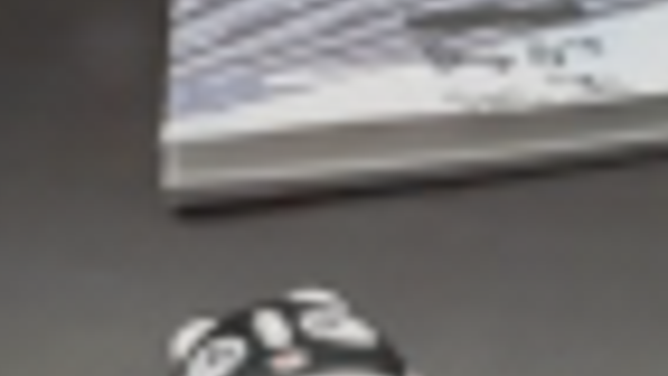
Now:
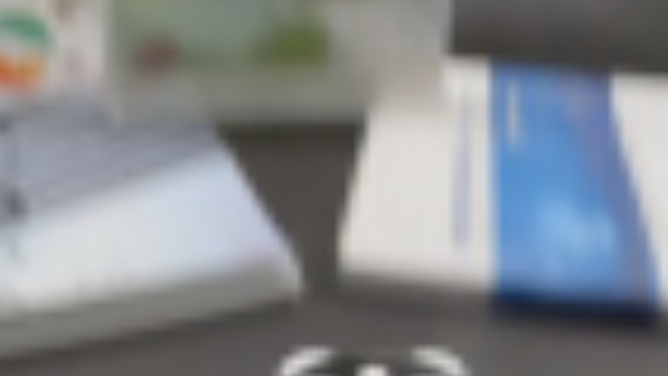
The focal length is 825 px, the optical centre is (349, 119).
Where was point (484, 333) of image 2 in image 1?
out of view
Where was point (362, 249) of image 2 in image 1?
out of view
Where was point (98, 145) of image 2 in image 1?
out of view
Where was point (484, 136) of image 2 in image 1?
out of view
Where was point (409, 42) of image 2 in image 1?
out of view
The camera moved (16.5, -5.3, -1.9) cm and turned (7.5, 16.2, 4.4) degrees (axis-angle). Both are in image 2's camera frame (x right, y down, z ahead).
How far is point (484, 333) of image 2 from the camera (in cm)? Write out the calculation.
Same point in image 1: out of view, so can't triangulate
Depth ≈ 37.2 cm
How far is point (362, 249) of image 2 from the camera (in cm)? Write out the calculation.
Same point in image 1: out of view, so can't triangulate
Depth ≈ 38.7 cm
